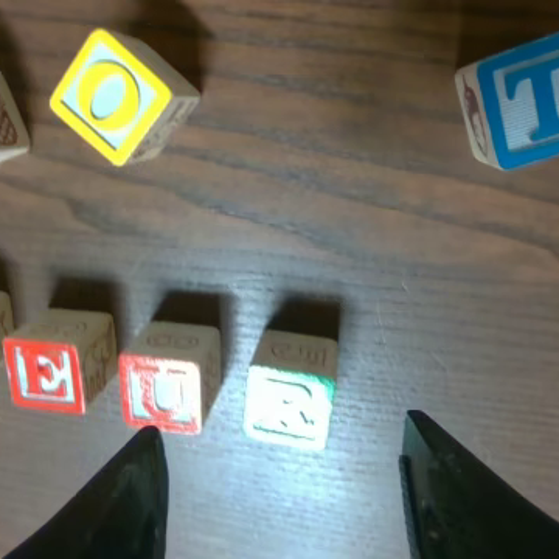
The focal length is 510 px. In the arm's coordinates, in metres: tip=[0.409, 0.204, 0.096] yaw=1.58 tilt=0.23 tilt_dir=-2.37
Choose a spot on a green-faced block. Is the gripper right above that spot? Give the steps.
Green-faced block: at (294, 364)
Spot straight below the gripper: (313, 299)
Error right in the picture: about -0.004 m
Error up in the picture: about -0.016 m
Picture right, in the arm's axes = (cos(yaw), sin(yaw)) = (cos(1.58), sin(1.58)) = (-0.009, 1.000)
Picture up, in the arm's axes = (-sin(yaw), cos(yaw)) = (-1.000, -0.009)
Move = error right * picture right + error up * picture up = -0.004 * (-0.009, 1.000) + (-0.016) * (-1.000, -0.009) = (0.016, -0.004) m
New position = tip + move = (0.409, 0.204) + (0.016, -0.004) = (0.425, 0.200) m
Distance to move = sqrt(0.016^2 + (-0.004)^2) = 0.016 m
Lined up (within 0.02 m)? 0.016 < 0.02, so yes
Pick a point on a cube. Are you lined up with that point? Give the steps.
Cube: at (534, 90)
Spot straight below the gripper: (313, 299)
Error right in the picture: about 0.059 m
Error up in the picture: about 0.071 m
Picture right, in the arm's axes = (cos(yaw), sin(yaw)) = (cos(1.58), sin(1.58)) = (-0.009, 1.000)
Picture up, in the arm's axes = (-sin(yaw), cos(yaw)) = (-1.000, -0.009)
Move = error right * picture right + error up * picture up = 0.059 * (-0.009, 1.000) + 0.071 * (-1.000, -0.009) = (-0.072, 0.058) m
New position = tip + move = (0.409, 0.204) + (-0.072, 0.058) = (0.337, 0.262) m
Distance to move = sqrt((-0.072)^2 + 0.058^2) = 0.092 m
Lined up (within 0.02 m)? 0.092 >= 0.02, so no
